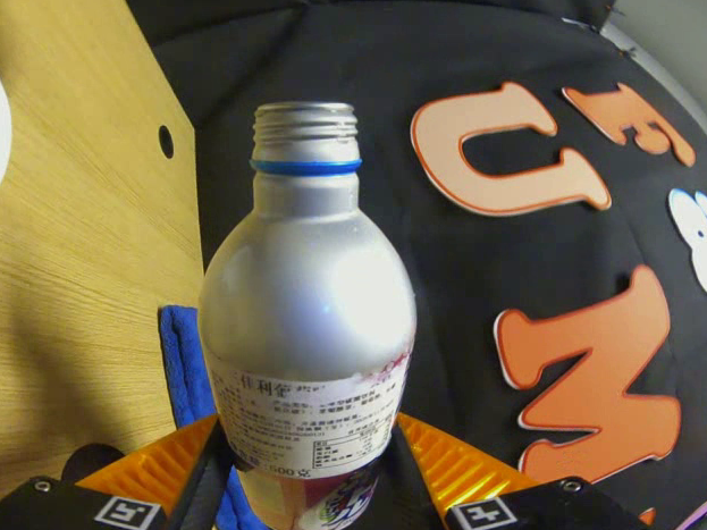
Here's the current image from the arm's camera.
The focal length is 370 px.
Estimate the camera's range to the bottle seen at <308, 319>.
3 inches.
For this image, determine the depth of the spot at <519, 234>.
18 inches.
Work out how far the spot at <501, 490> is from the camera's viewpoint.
3 inches.
